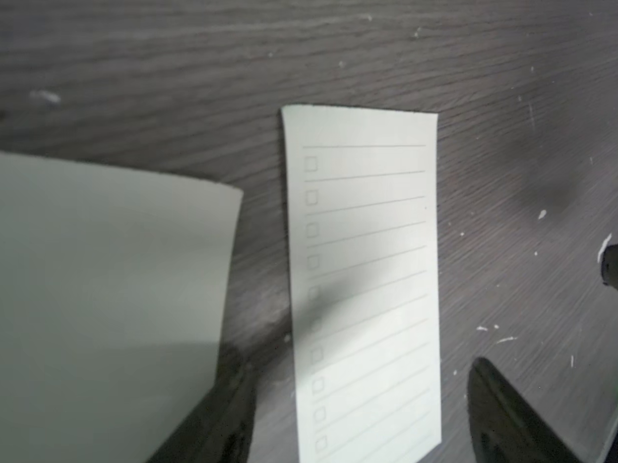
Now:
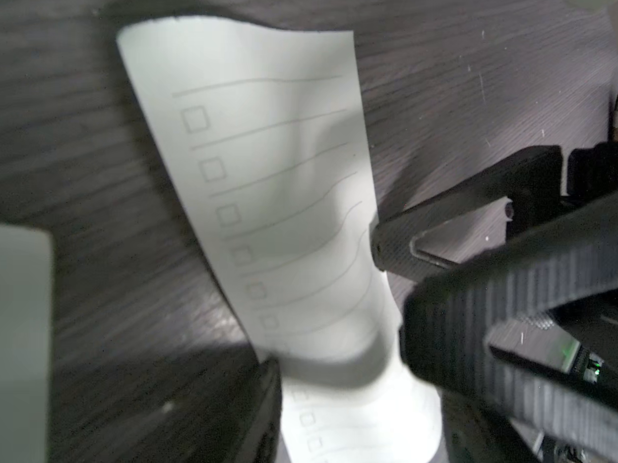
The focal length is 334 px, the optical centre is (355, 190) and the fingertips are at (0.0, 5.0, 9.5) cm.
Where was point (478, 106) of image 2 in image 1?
[528, 131]
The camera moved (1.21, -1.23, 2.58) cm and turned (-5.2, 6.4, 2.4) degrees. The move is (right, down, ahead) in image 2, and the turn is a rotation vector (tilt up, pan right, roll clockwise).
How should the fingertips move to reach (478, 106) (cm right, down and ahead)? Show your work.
In image 1: (528, 131)
Lens distortion: small
Without the rotation = (528, 131) rotated by (5.2, -6.4, -2.4) degrees = (483, 97)
Disparity in y = 97 − 106 = -9 px, too small to triangulate
Depth ≈ 16.1 cm
Right of the camera ≈ 5.9 cm
Down from the camera ≈ -3.8 cm
From the fingertips = (right, down, depth) − fingertips = (5.9, -3.8, 16.1) − (0.0, 5.0, 9.5) = (5.9, -8.8, 6.6) cm
Is that point where the fingertips would close? no
